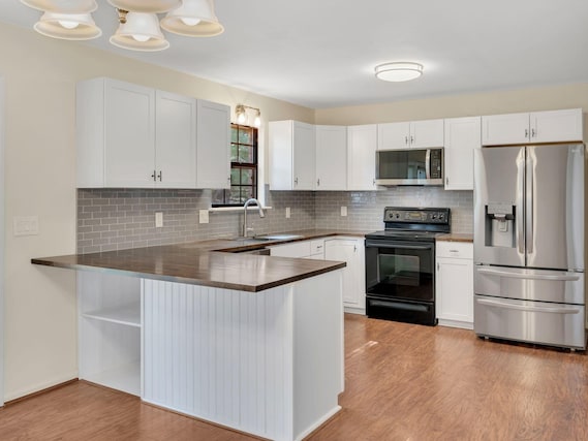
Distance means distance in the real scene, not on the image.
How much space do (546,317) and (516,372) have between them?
0.80 meters

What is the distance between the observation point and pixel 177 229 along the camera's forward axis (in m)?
4.19

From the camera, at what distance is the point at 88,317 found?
11.0 feet

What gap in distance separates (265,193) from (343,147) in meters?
1.05

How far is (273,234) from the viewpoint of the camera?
5.31m

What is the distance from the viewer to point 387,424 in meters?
2.74

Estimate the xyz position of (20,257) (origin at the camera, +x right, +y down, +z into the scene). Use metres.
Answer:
(-1.69, 0.23, 3.06)

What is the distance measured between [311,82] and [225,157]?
1.13 m

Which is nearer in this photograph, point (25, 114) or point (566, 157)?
point (25, 114)

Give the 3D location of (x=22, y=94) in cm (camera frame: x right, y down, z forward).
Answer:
(-169, -78, 307)

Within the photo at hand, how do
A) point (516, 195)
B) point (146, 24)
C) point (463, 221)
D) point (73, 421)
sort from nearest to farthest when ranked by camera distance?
point (146, 24) < point (73, 421) < point (516, 195) < point (463, 221)

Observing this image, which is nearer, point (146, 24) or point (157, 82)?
point (146, 24)

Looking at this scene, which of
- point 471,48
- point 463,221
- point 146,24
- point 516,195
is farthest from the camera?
point 463,221

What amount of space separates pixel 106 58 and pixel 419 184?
316cm

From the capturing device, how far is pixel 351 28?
314cm

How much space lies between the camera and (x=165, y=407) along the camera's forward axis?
2.96m

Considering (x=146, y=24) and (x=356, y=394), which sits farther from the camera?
(x=356, y=394)

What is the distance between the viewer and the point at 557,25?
308 cm

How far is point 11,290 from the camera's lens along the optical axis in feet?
9.91

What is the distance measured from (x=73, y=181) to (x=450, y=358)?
10.1 ft

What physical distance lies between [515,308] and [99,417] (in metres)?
3.35

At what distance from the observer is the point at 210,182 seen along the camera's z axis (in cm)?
406

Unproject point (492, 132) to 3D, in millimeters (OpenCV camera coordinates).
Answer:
(1906, -844, 4756)
